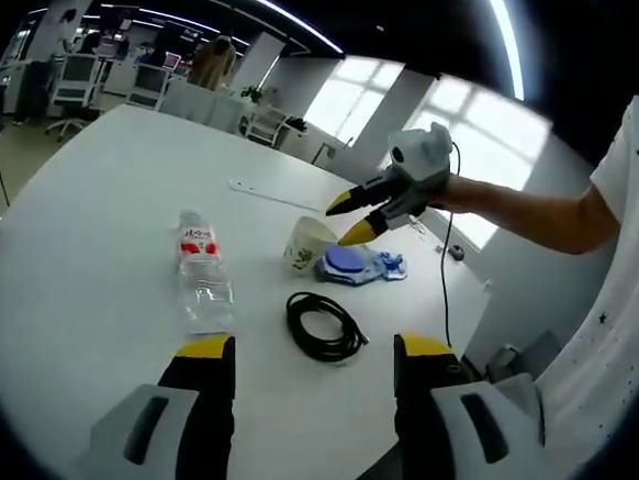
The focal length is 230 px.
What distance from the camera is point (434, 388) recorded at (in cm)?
6.4

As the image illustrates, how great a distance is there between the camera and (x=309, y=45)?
13.112 ft

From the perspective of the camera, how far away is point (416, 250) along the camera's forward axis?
39.28 inches

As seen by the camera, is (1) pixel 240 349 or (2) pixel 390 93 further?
(2) pixel 390 93

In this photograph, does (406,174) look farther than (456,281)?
No

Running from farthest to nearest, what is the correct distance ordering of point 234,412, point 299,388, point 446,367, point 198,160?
point 198,160
point 299,388
point 234,412
point 446,367

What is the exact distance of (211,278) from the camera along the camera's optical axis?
0.213 m

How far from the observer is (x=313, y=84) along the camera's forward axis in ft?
13.943

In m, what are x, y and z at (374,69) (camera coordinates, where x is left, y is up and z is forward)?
(-0.994, 2.981, 3.180)

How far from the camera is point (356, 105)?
345.4 centimetres

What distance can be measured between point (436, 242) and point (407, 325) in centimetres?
142.4

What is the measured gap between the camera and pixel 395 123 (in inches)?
110.93

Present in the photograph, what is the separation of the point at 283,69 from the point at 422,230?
6.110 meters

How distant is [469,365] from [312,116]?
4869 millimetres

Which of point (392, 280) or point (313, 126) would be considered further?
point (313, 126)

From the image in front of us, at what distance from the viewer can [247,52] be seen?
4056mm

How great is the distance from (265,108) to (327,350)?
3.446m

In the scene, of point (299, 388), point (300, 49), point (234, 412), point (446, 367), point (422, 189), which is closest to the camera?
point (446, 367)

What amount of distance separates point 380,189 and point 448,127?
2.823 m

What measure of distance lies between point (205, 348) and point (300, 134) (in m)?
3.622

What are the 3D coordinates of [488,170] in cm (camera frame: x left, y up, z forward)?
(-185.5, 74.6, 196.2)

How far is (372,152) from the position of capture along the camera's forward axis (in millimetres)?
3084

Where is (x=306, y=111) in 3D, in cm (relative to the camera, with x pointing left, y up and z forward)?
(25.5, 269.0, 432.3)
